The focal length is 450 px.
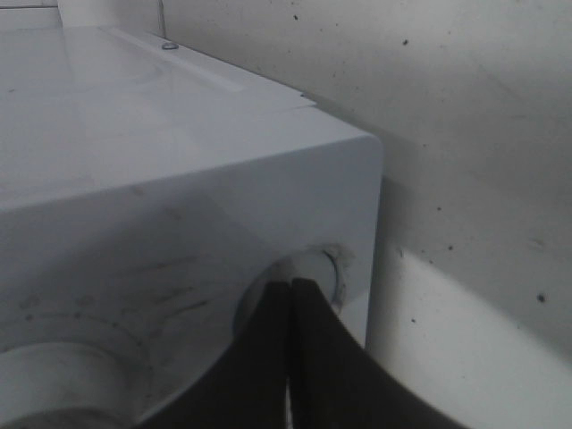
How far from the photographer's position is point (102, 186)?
0.278 ft

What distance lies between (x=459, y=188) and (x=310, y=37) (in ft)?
0.272

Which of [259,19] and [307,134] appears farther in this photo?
[259,19]

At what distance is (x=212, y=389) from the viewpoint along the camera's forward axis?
0.069 meters

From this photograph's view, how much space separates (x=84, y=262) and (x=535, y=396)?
0.114 metres

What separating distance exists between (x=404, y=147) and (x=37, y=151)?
0.099m

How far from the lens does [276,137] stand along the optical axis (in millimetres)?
111

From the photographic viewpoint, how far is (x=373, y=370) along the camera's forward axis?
0.076 meters

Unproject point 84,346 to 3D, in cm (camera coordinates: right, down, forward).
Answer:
(-4.1, 3.0, 9.2)

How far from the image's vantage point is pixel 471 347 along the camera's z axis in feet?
0.431

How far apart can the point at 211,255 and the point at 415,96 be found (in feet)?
0.243

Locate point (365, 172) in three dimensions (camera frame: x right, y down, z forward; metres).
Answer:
(0.021, -0.006, 0.118)

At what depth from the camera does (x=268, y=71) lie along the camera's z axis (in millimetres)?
201

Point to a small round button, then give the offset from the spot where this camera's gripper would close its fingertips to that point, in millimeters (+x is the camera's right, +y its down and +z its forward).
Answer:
[330,269], offset (12, -11, 4)

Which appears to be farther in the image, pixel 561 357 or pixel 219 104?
pixel 219 104

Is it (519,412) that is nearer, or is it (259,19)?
(519,412)

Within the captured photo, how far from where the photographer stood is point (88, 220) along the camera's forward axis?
0.085 m

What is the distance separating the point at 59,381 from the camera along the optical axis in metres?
0.081
